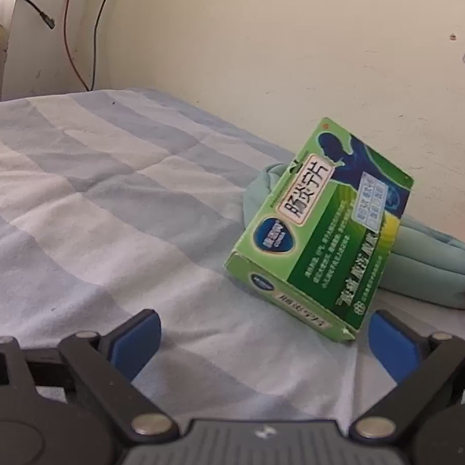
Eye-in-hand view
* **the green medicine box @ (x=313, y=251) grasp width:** 76 mm.
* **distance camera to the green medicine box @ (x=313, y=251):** 193 mm.
